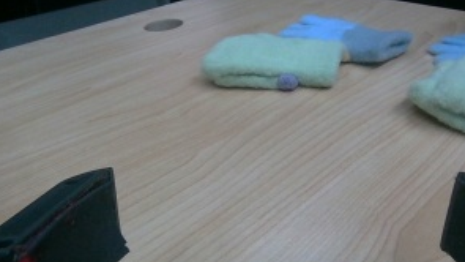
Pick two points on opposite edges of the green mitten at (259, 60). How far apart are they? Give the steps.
Physical span ≈ 10.7 cm
Endpoints: (204, 58), (338, 64)
Apparent span = √((338 − 204)² + (64 − 58)²) = 134 px
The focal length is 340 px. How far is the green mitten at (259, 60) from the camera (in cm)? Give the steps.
Distance = focal length × physical span / apparent span = 340 × 10.7 / 134 = 27.1 cm
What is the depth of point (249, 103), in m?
0.262
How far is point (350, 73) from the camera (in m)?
0.290
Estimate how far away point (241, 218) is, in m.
0.172
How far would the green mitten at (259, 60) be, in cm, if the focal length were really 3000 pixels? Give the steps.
Distance = focal length × physical span / apparent span = 3000 × 10.7 / 134 = 239.6 cm
